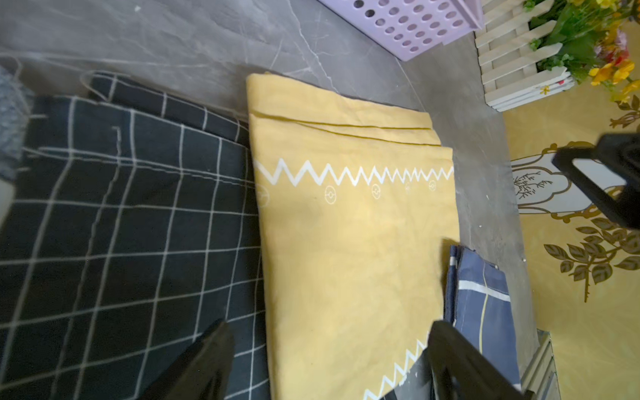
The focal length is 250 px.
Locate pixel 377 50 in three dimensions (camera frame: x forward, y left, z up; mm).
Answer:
(263, -62, 151)

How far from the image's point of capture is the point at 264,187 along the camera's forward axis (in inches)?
5.01

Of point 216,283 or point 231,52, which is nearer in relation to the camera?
point 216,283

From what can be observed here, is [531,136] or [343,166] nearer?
[343,166]

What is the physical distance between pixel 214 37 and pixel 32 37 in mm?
77

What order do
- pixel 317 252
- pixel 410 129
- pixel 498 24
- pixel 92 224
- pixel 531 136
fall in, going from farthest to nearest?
pixel 531 136 > pixel 498 24 > pixel 410 129 > pixel 317 252 > pixel 92 224

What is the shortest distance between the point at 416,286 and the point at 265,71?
8.31 inches

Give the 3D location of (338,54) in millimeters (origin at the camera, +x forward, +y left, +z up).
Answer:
(222, -17, 123)

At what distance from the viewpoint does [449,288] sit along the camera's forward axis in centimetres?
25.6

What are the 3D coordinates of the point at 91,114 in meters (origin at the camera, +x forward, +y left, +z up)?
(0.087, 0.078, 0.027)

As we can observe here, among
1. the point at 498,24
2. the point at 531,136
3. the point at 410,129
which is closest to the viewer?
the point at 410,129

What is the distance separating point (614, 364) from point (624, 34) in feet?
1.84

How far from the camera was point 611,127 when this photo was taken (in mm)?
477

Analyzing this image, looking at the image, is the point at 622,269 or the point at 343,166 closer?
the point at 343,166

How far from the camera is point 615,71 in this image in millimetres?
356

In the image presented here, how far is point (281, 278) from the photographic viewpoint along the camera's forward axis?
135mm

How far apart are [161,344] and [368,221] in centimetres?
13.6

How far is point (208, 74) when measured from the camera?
0.478ft

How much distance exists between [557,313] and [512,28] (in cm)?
56.5

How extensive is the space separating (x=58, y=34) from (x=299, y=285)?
0.15m

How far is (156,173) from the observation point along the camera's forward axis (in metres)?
0.10

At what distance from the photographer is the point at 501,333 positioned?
13.39 inches

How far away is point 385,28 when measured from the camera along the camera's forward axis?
0.798 feet
